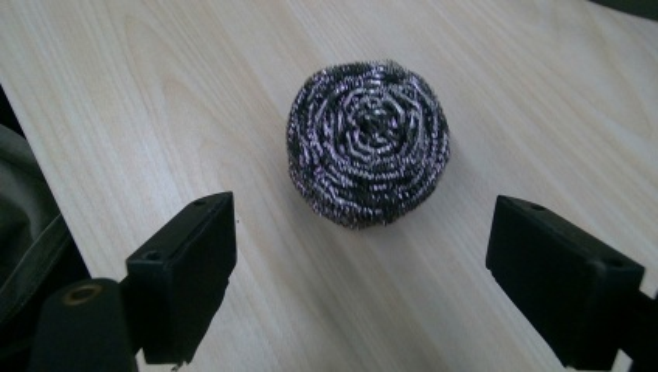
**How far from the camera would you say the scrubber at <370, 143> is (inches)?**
4.4 inches

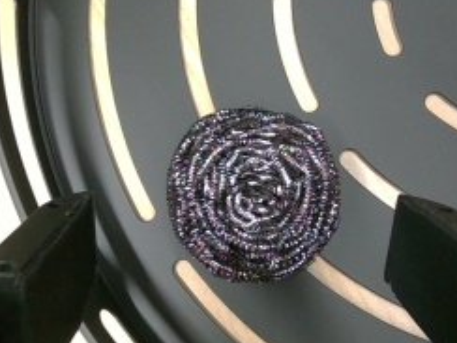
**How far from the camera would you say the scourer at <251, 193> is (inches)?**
5.1 inches

